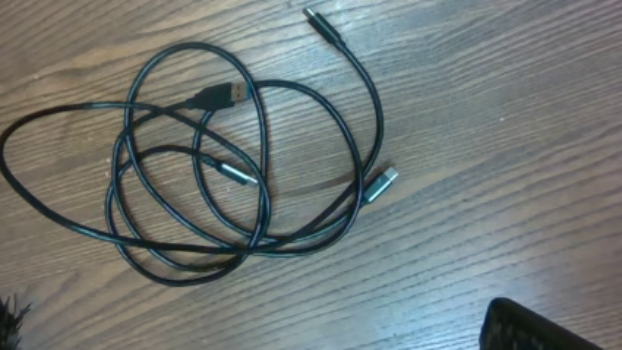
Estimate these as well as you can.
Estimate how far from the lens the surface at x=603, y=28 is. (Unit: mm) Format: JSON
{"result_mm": 318}
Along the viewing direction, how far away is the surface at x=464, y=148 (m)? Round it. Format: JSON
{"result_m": 0.34}
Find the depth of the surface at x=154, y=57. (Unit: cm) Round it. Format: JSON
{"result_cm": 33}
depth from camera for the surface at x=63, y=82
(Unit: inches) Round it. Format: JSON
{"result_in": 14}
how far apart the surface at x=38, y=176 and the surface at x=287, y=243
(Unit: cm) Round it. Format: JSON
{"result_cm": 21}
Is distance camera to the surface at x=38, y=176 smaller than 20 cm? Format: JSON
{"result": false}
